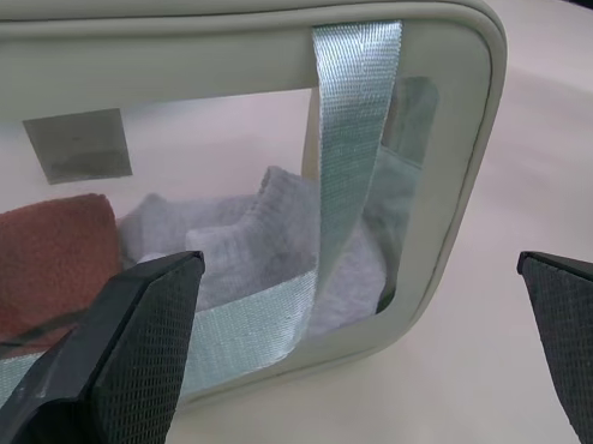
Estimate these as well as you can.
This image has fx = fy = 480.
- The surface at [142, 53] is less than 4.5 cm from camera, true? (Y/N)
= N
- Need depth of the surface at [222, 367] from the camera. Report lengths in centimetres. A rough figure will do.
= 15
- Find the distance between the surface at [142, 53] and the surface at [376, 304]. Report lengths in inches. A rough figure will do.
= 5
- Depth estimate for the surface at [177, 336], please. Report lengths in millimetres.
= 86
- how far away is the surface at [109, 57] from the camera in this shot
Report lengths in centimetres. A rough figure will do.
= 10
